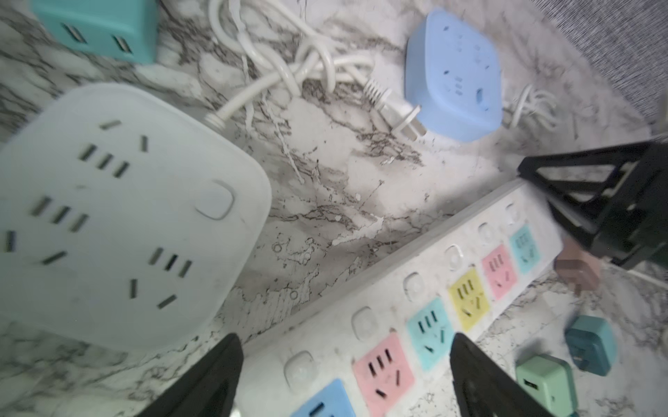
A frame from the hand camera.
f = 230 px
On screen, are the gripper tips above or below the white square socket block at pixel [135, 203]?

Below.

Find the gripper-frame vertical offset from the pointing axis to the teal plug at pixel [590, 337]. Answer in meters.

0.136 m down.

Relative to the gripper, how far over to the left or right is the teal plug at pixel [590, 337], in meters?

0.265 m right.

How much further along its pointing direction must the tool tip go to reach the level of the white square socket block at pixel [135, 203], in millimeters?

27 mm.

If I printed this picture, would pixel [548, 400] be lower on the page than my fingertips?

Yes.

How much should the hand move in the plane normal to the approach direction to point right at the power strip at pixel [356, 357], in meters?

0.007 m right / 0.031 m down.

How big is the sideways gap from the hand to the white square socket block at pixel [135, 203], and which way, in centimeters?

8.7 cm left.

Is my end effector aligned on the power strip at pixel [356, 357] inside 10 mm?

No.

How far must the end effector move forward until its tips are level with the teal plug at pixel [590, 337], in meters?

0.102 m.

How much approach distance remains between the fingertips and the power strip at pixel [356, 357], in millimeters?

15 mm.

